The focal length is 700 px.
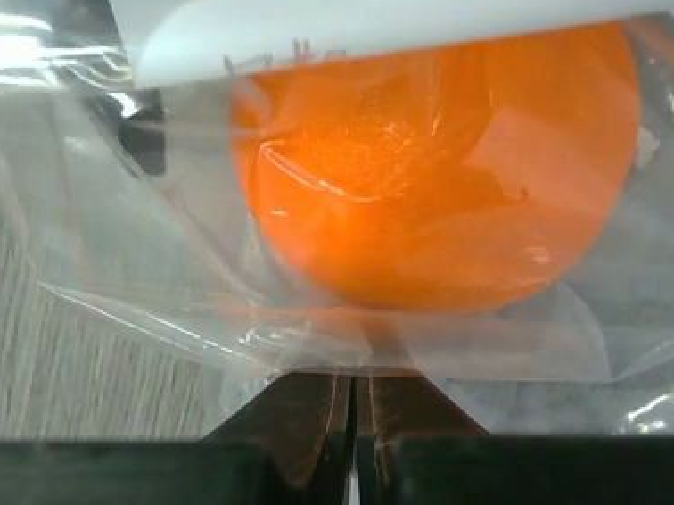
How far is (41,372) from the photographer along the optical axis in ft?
0.673

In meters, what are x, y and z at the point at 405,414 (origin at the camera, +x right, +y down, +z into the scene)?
(0.009, 0.021, 0.089)

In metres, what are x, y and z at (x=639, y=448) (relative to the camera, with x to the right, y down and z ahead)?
(0.015, 0.010, 0.034)

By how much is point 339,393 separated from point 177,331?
104mm

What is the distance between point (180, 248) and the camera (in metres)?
0.183

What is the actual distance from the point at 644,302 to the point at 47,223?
0.160 metres

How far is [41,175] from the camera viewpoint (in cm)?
18.5

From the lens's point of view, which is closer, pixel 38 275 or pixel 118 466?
pixel 118 466

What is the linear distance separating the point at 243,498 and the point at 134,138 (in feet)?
0.496

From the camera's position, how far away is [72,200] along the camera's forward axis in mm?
185

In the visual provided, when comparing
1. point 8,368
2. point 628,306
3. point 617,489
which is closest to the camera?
point 617,489

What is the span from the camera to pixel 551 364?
187 mm

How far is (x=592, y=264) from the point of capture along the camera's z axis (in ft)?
0.583

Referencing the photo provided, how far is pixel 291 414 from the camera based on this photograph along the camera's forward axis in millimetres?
90

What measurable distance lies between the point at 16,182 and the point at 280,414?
0.429 ft

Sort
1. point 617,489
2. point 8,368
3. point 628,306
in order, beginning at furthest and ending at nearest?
point 8,368, point 628,306, point 617,489

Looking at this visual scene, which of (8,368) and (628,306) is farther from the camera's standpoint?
(8,368)

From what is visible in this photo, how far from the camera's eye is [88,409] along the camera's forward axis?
20.5 centimetres

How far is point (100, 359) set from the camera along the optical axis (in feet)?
0.661

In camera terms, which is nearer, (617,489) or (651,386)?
(617,489)

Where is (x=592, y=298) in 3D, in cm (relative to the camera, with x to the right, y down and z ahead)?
(6.7, 1.2, 18.1)

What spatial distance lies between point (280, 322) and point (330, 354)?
0.067m

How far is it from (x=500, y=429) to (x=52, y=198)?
0.134 metres
